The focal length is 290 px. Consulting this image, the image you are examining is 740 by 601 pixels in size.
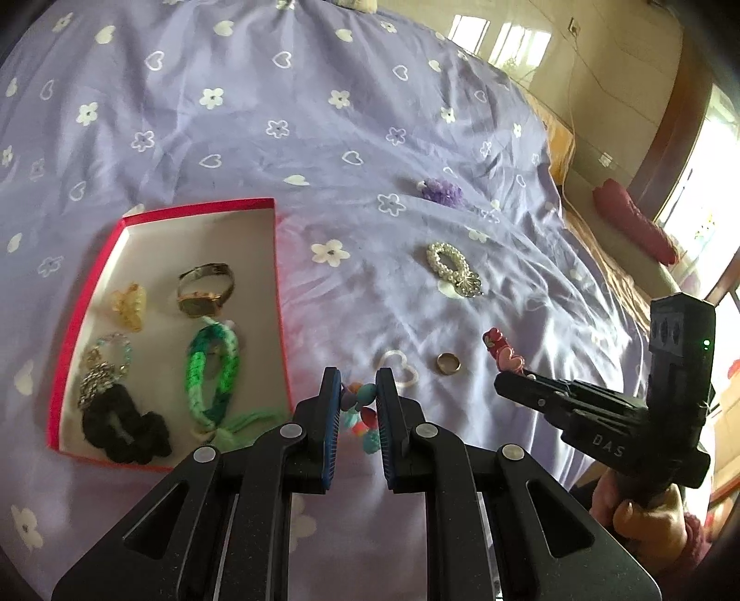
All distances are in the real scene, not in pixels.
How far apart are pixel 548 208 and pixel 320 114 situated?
0.671 meters

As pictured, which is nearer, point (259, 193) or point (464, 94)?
point (259, 193)

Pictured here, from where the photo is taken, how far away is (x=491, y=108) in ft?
1.767

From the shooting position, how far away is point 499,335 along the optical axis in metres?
0.191

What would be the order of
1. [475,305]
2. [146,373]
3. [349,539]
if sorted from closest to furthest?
[349,539] < [146,373] < [475,305]

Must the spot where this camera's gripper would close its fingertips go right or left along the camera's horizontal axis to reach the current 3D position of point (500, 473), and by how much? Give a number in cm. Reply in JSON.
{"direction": "right", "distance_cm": 4.0}

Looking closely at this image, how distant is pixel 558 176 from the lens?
917mm

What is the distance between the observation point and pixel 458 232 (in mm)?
404

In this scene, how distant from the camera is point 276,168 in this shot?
0.391 meters

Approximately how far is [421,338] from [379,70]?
1.732 ft

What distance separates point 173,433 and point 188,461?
138mm

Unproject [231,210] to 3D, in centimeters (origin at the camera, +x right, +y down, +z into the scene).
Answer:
(-15.2, -11.4, 31.1)

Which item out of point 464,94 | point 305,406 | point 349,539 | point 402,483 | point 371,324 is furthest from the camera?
point 464,94

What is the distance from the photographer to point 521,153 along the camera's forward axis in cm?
62.0

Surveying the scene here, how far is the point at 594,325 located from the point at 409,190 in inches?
15.77

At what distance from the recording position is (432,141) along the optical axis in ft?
1.772

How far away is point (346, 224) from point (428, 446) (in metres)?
0.313

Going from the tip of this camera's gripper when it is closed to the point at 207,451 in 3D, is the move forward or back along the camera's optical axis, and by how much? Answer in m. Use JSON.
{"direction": "back", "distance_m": 0.064}

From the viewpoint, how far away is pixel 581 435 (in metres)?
0.101

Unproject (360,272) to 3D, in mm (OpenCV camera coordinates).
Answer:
(4, -35, 307)

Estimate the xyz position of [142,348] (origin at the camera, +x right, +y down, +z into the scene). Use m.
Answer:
(-0.188, 0.038, 0.196)

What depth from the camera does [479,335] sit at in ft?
0.935

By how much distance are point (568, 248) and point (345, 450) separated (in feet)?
2.510

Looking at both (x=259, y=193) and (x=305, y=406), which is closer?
(x=305, y=406)

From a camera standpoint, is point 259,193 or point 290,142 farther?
point 290,142

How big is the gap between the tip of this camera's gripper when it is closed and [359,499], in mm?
93

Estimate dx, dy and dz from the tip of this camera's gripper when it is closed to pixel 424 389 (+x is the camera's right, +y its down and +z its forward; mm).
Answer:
(57, 37, 97)
